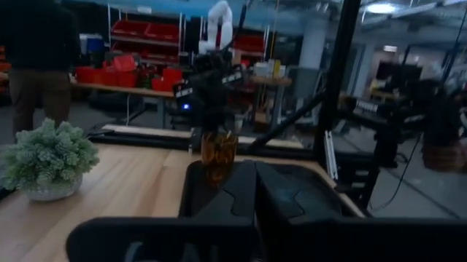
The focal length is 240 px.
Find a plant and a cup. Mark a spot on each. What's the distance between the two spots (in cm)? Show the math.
Plant: pixel (52, 155), depth ≈ 39.5 cm
Cup: pixel (220, 144), depth ≈ 55.1 cm
Difference across the image ≈ 27.3 cm
Depth difference = 55.1 - 39.5 = 15.6 cm
Total distance = √(difference across the image² + depth difference²) = √(27.3² + 15.6²) = 31.4 cm
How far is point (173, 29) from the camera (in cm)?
393.6
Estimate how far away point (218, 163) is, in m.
0.564
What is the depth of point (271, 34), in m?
4.465
